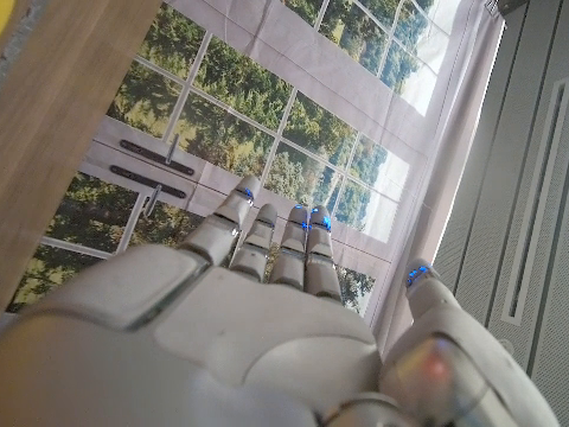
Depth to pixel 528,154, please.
About 119.4 cm
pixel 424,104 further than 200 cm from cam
No
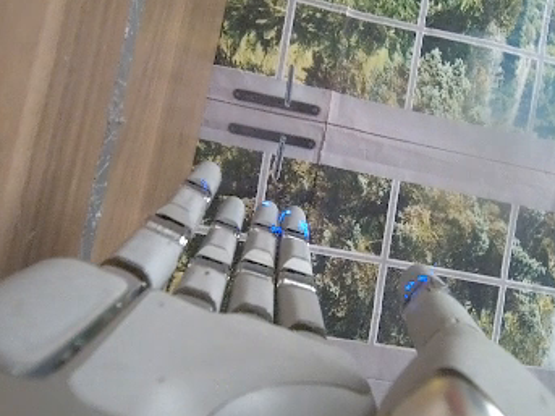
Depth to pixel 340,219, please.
About 52.3 cm
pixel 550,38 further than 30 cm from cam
Yes
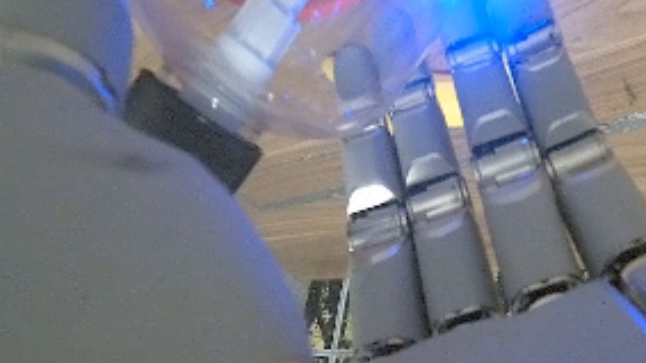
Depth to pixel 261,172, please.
About 65.2 cm
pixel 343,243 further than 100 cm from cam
No
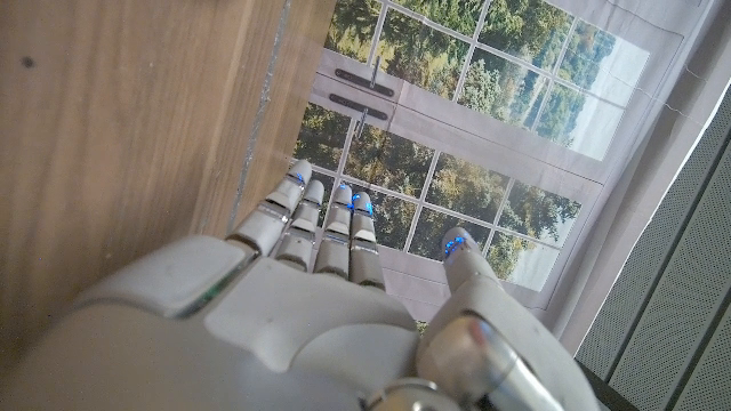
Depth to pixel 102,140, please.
About 10.9 cm
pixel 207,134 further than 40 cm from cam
No
